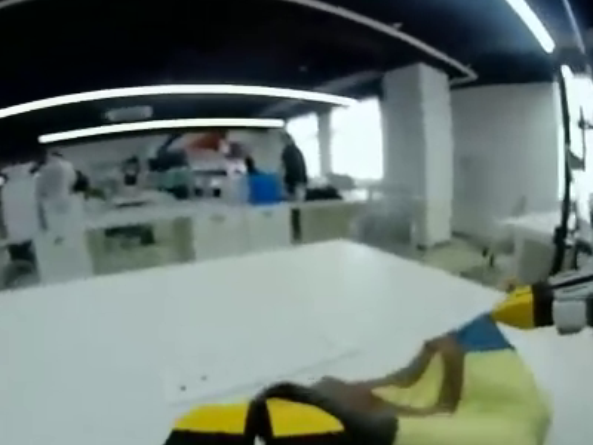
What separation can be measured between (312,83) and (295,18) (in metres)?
2.272

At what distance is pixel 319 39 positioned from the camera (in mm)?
3517

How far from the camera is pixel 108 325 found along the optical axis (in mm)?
494

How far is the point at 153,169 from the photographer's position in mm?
5141

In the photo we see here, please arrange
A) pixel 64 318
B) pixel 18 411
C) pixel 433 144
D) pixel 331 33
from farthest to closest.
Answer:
1. pixel 433 144
2. pixel 331 33
3. pixel 64 318
4. pixel 18 411

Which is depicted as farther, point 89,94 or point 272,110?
point 272,110

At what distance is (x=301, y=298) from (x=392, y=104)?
4.385m

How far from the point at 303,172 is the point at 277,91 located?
1570mm

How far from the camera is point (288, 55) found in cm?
399.9

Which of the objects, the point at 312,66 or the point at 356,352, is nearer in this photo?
the point at 356,352

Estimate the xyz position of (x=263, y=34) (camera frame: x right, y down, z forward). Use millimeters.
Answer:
(-316, -2272, 3318)

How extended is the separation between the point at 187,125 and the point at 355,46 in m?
3.369

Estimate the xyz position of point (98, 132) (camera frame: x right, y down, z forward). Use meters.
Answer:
(-3.460, -1.762, 4.755)

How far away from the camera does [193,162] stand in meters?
5.429

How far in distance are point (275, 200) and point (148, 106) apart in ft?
12.966

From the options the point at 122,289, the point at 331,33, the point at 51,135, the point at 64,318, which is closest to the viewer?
the point at 64,318

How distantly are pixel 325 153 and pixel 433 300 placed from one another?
17.747ft

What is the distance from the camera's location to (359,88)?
512.2cm

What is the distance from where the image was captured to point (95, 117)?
4759mm

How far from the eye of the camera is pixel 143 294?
2.144 feet

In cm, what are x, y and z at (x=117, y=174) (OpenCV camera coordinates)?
(-308.8, -94.9, 491.2)

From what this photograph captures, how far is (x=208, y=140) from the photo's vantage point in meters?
5.570

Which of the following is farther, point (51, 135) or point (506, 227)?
point (51, 135)
